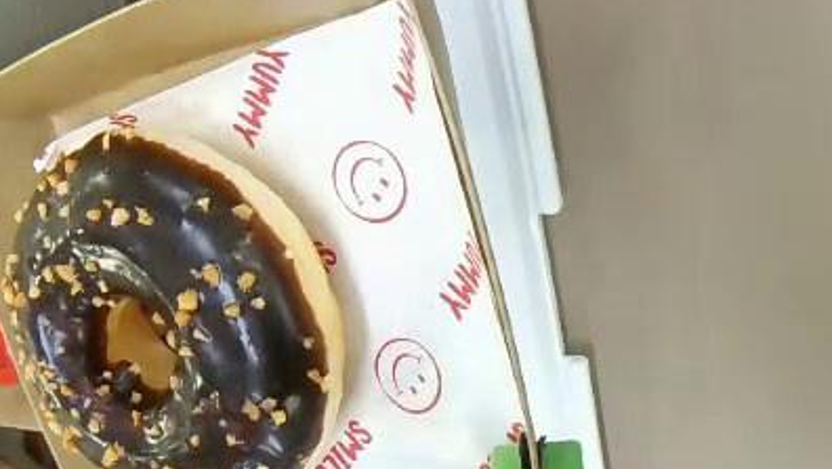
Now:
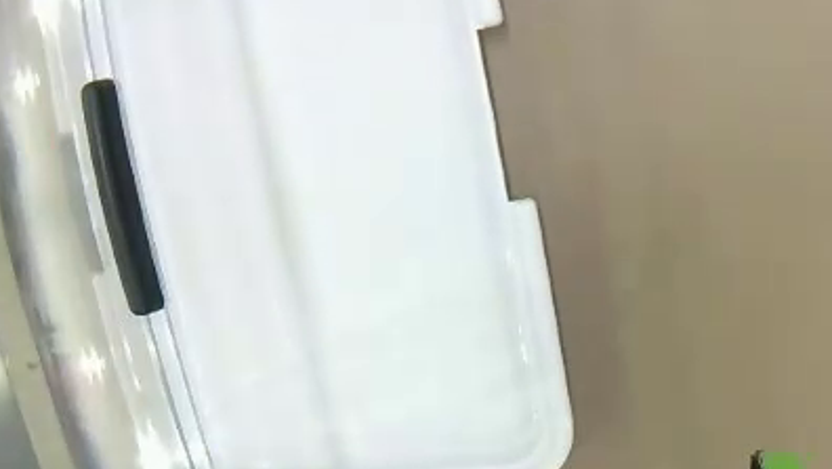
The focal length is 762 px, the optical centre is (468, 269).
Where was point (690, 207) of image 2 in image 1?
[728, 360]
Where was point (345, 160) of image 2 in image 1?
[419, 301]
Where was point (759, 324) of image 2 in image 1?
[779, 451]
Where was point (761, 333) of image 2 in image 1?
[780, 457]
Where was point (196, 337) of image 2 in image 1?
hidden
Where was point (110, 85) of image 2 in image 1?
hidden
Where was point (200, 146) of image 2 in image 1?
hidden
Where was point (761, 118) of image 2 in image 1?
[803, 293]
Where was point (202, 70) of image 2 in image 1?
hidden
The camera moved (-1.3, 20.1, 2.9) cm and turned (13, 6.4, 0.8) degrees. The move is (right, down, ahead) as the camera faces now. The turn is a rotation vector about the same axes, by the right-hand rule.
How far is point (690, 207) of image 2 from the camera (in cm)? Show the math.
In image 1: (728, 360)
Lens distortion: too large to triangulate
Estimated depth ≈ 43.5 cm
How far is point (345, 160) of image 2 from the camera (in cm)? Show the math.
In image 1: (419, 301)
Lens distortion: small
Without the rotation = (419, 301) rotated by (-13, -6.4, -0.8) degrees = (330, 482)
Disparity in y = 482 - 160 = 322 px
Pixels from centre = 482 - 269 = 213 px
Depth = (focal length * move down - pixels from centre * move ahead) / disparity = (762 * 20.1 - 213 * 2.9) / 322 = (15316.2 - 617.7) / 322 = 14698.5 / 322 = 45.6 cm
